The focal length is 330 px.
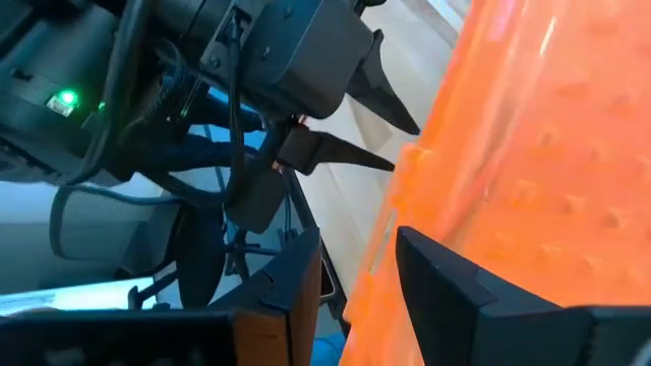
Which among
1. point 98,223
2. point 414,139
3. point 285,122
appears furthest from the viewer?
point 98,223

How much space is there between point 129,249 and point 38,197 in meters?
0.986

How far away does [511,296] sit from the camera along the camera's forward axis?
0.061 meters

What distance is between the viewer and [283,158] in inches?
6.57

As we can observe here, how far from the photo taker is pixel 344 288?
1.093ft

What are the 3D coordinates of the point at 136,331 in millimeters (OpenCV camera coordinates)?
(-21, 16, 35)

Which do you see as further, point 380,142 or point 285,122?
point 380,142

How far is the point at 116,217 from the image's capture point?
150.2 centimetres

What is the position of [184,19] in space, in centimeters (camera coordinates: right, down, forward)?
(-5.6, -6.3, 12.4)

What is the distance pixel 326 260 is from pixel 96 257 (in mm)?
1678

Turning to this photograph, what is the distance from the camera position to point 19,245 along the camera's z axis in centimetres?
206.9

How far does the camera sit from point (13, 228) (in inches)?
81.78

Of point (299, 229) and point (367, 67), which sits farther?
point (299, 229)

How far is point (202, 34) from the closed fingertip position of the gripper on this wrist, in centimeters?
10.3

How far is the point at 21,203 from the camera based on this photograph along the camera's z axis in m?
2.057

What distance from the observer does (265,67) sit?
129 mm

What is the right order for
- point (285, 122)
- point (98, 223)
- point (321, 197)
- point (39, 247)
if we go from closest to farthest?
point (285, 122)
point (321, 197)
point (98, 223)
point (39, 247)

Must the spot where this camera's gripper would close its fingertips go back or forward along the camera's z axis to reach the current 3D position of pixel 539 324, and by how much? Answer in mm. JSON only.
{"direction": "back", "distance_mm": 66}

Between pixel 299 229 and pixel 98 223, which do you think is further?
pixel 98 223

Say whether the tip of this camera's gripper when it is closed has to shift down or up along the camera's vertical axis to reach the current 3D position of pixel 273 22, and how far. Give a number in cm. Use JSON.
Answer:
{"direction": "up", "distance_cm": 8.3}

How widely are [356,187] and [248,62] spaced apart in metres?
0.211

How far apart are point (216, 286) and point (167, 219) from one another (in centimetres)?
45.1

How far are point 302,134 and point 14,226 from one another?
9.310ft

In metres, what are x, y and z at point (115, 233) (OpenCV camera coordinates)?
(-1.021, 0.230, 1.544)

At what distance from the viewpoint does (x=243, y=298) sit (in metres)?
0.061

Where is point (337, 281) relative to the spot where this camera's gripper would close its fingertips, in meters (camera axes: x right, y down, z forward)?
(-0.005, 0.080, 0.226)

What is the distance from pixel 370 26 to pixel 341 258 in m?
0.238
